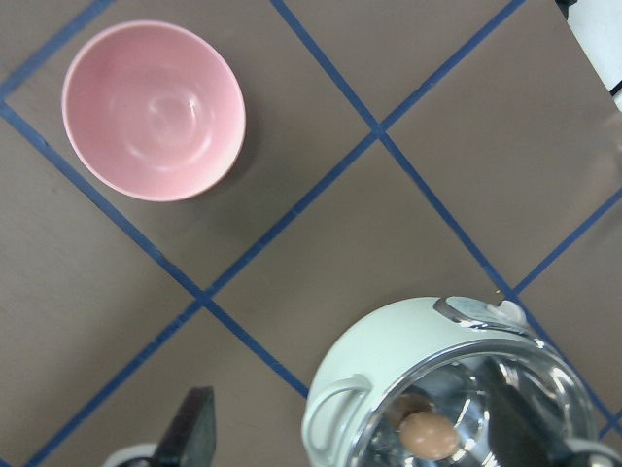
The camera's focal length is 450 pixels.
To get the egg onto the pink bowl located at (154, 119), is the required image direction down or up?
up

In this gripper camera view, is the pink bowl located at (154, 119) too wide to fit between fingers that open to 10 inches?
no

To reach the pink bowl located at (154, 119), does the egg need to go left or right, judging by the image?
left

